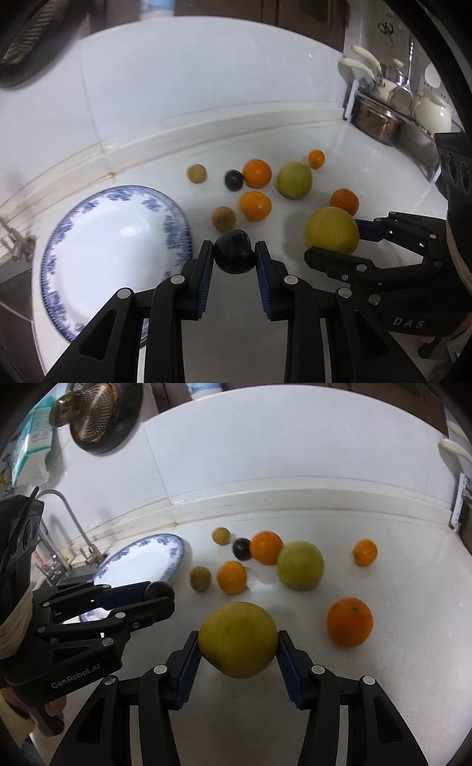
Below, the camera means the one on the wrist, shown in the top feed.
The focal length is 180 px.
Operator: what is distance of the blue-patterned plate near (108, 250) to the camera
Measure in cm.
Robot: 16.4 cm
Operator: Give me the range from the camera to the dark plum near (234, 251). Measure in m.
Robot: 0.115 m
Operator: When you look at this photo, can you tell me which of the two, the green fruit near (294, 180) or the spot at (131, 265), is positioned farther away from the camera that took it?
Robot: The green fruit near (294, 180)
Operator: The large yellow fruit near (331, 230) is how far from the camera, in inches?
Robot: 5.2 in
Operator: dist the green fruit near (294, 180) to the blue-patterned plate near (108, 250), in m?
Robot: 0.236 m
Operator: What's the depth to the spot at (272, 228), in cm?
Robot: 20.1 cm
